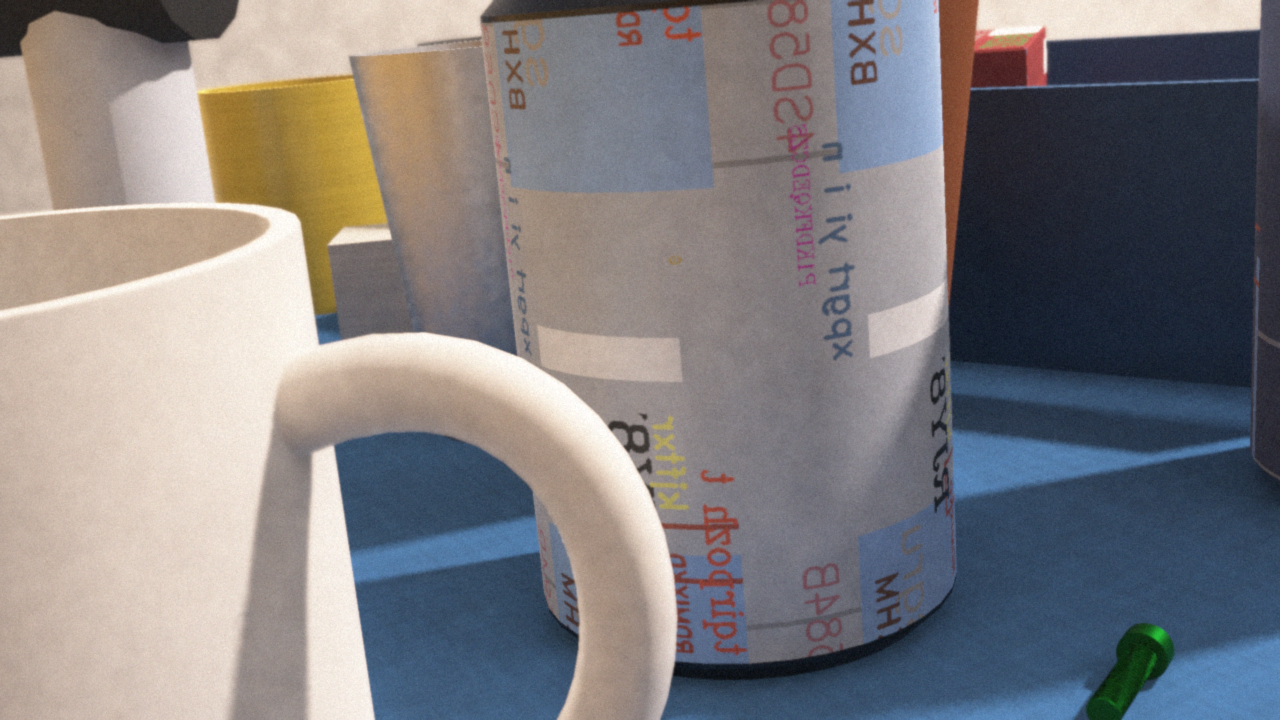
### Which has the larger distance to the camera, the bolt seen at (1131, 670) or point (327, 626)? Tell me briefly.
Probably the bolt seen at (1131, 670).

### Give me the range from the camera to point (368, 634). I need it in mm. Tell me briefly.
About 254 mm.

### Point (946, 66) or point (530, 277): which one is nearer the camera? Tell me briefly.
Going with point (530, 277).

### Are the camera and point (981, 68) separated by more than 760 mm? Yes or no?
No.

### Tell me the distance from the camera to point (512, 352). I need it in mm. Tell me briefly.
Roughly 348 mm.

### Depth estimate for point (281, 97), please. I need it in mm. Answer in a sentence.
I'd estimate 512 mm.

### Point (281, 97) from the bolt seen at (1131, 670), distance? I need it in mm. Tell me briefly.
~393 mm

